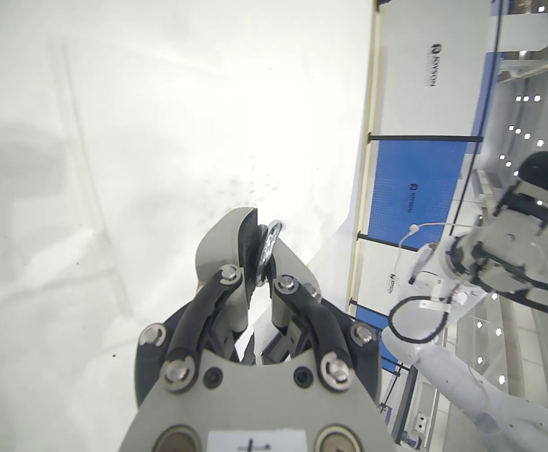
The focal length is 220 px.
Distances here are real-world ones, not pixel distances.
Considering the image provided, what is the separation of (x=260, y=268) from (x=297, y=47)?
29.7 centimetres

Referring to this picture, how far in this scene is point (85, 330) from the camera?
14.8 cm

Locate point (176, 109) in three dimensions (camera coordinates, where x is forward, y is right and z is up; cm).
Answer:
(16.5, -7.8, 9.2)

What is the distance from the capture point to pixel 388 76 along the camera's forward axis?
102.29 inches

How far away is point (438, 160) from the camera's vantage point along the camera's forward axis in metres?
2.631

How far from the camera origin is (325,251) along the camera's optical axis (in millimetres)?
2738

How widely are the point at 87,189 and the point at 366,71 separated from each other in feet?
1.929

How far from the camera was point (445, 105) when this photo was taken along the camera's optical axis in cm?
237.2

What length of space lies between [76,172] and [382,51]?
11.351 feet

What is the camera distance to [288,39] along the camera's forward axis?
250 millimetres

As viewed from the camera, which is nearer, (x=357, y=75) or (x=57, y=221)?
(x=57, y=221)

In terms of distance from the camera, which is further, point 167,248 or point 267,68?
point 267,68

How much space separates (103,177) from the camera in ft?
0.448

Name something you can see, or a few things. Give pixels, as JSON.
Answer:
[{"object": "small silvery metal key", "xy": [272, 236]}]

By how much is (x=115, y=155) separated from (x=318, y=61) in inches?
12.40

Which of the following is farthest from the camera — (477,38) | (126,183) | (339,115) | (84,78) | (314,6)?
(477,38)

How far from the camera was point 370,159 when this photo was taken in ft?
10.316

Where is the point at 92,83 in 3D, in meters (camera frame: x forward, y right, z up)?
(0.119, -0.110, 0.087)
